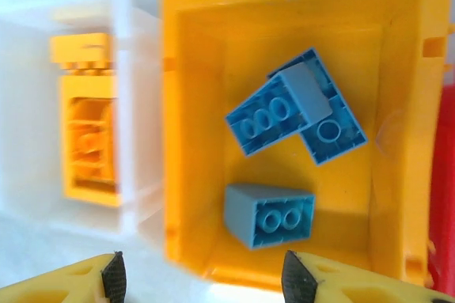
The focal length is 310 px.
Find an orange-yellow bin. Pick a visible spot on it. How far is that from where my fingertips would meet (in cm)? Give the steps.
Where the fingertips would meet: pixel (203, 269), depth ≈ 9.3 cm
Orange-yellow bin: pixel (186, 119), depth ≈ 16.8 cm
Forward = object depth - fingertip depth = 16.8 - 9.3 = 7.5 cm
Right of the fingertips ≈ -0.8 cm
Down from the fingertips ≈ -5.3 cm
Distance = √(forward² + right² + down²) = √(7.5² + (-0.8)² + (-5.3)²) = 9.2 cm
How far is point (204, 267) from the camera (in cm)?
20.2
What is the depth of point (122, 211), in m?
0.179
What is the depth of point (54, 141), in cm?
25.3
